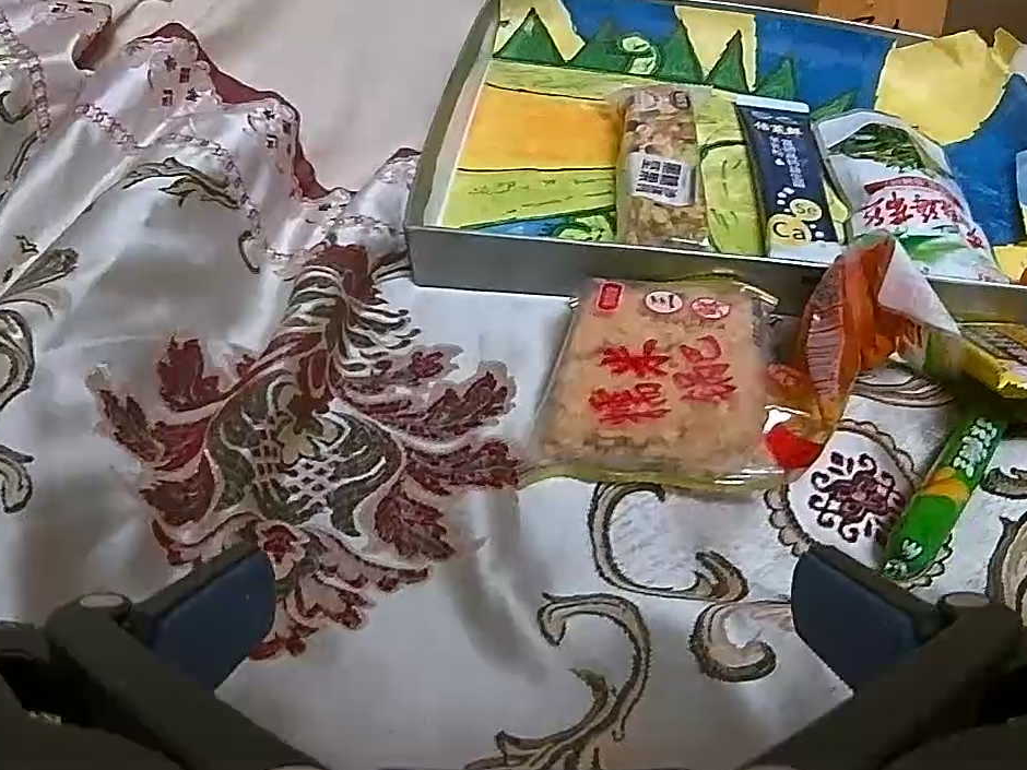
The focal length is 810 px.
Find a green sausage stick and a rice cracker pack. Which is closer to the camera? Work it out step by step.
Green sausage stick: at (951, 484), depth ~ 24.3 cm
Rice cracker pack: at (656, 397), depth ~ 27.3 cm
Depths: 24.3 < 27.3
Answer: green sausage stick
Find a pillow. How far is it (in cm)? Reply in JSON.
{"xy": [333, 36], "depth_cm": 46.2}
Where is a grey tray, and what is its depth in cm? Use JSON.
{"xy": [486, 265], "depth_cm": 35.1}
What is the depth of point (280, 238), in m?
0.391
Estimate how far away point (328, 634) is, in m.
0.208
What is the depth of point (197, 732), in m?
0.065
